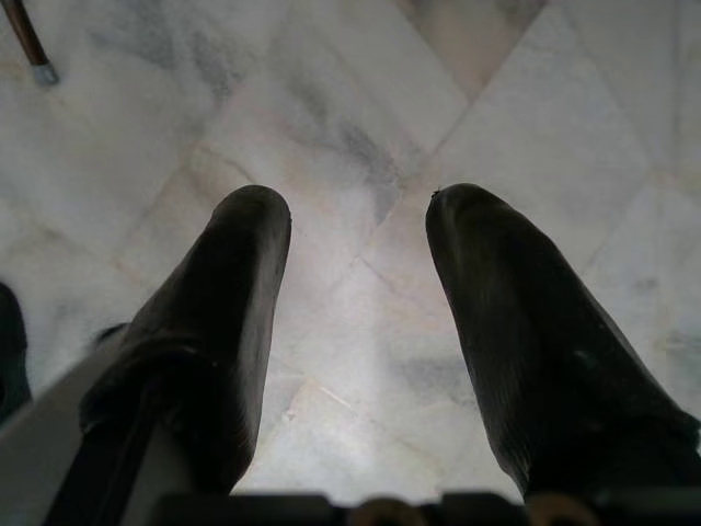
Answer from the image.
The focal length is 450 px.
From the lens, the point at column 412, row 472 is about 67cm away.
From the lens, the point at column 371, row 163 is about 66cm away.
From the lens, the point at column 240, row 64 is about 62cm away.
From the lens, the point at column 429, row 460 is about 68cm away.
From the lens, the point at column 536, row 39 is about 72cm away.
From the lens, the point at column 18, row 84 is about 57cm away.
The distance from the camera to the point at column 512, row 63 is 71cm.
